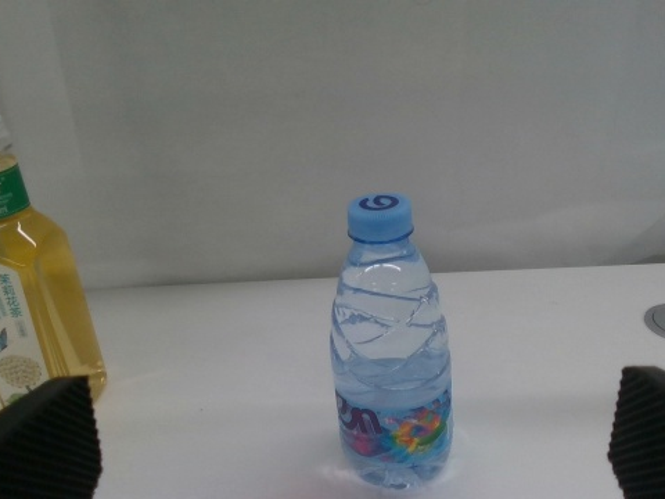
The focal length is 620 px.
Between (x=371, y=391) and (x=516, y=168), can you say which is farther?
(x=516, y=168)

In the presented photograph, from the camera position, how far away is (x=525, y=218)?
0.59 metres

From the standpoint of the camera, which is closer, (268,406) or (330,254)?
(268,406)

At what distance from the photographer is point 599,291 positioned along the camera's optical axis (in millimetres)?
538

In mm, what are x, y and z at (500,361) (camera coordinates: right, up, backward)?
(122, -81, -456)

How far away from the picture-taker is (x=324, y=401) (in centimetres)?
43.1

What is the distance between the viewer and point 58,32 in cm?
51.0

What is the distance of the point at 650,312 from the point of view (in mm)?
499

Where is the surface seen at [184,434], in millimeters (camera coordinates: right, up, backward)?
(-97, -122, -412)

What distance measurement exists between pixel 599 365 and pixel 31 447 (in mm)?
421

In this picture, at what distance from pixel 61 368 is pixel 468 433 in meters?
0.27

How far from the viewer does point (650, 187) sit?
0.58 meters

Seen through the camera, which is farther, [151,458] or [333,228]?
[333,228]

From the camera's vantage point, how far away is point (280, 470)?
37.5 centimetres

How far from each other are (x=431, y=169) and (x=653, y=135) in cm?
19.4

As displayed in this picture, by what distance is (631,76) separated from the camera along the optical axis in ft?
1.74

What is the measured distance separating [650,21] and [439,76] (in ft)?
0.56

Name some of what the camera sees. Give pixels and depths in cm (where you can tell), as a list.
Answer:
- water bottle (391, 345)
- yellow-drink bottle (15, 277): 37.5 cm
